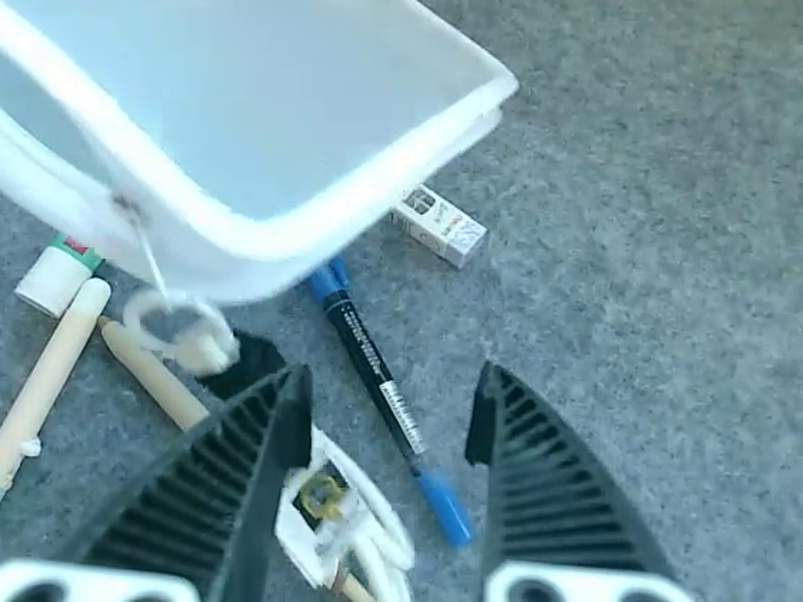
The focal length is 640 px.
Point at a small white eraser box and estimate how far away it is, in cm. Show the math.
Location: (439, 223)
Edges: (423, 245), (452, 203)
Size in the image = √((452 - 423)² + (245 - 203)²) = 51 px
Physical size ≈ 2.1 cm
Distance from the camera = focal length · physical size / size in the image = 640 · 2.1 / 51 = 26.4 cm
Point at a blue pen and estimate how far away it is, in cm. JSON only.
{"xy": [382, 393], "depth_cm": 22.9}
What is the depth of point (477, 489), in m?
0.22
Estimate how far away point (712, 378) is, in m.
0.24
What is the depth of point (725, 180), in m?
0.28
